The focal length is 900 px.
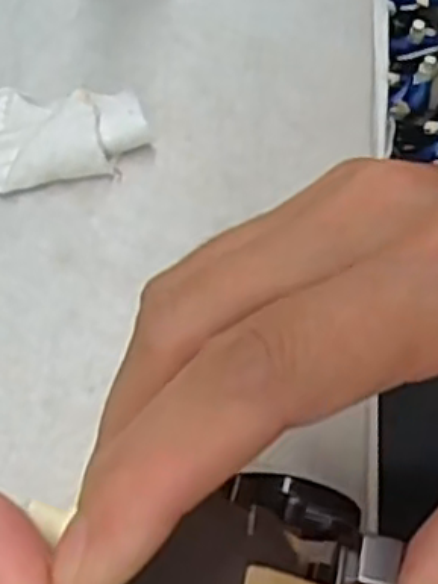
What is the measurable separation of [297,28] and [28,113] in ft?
0.310

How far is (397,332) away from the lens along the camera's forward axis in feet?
0.424

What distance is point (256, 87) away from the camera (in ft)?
0.948

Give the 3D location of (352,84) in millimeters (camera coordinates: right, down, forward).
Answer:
(43, -68, 289)

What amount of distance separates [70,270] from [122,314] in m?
0.021

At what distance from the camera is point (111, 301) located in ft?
0.847

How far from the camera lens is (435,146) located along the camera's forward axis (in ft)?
1.773

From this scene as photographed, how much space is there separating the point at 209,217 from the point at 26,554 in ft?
0.495

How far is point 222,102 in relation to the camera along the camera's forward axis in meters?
0.288

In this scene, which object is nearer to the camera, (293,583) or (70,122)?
(293,583)

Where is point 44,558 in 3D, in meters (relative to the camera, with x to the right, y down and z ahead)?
(-0.024, 0.037, 0.130)

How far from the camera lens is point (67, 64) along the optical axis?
0.302 metres

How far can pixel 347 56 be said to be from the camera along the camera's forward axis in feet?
0.961

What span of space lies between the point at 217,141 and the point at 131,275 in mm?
51

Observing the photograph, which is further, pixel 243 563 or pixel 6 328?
pixel 6 328

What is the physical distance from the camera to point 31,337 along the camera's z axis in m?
0.256

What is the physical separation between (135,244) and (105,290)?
1.6cm

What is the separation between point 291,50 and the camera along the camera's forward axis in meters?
0.296

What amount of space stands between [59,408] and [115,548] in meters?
0.124

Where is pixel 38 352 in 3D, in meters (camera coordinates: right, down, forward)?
(-0.050, 0.016, 0.254)
